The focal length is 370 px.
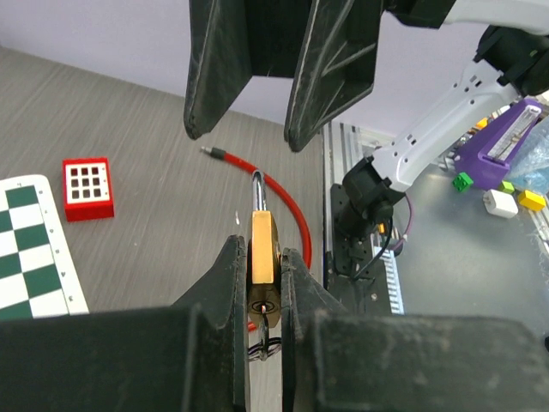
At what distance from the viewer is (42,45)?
0.76 metres

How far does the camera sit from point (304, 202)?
2.262 ft

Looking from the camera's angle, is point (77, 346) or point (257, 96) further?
point (257, 96)

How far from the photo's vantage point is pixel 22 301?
1.488 ft

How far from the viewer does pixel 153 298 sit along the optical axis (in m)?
0.50

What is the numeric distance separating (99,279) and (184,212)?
0.539 ft

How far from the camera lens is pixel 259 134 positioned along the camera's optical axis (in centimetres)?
77.8

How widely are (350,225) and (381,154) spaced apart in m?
0.14

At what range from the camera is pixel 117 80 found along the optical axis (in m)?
0.77

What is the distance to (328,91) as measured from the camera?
181 millimetres

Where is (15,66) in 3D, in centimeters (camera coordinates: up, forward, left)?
(26.9, 71.2, 49.8)

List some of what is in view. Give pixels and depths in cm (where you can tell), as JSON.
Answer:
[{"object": "ring", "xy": [263, 339]}, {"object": "brass padlock", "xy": [262, 257], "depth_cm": 12.6}]

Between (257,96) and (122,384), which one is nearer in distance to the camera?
(122,384)

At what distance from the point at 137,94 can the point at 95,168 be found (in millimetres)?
249

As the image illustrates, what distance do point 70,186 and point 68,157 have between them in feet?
0.32

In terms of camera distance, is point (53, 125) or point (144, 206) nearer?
point (144, 206)

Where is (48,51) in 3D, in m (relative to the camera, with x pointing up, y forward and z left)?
(0.324, 0.773, 0.473)

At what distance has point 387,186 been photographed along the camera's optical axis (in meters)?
0.54
